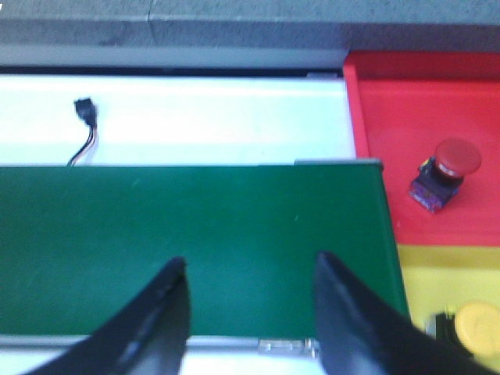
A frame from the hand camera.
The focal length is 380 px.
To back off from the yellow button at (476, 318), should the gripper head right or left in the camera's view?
Left.
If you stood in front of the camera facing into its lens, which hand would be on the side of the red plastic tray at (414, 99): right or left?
Left.
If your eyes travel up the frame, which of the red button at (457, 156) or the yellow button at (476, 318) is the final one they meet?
The red button.
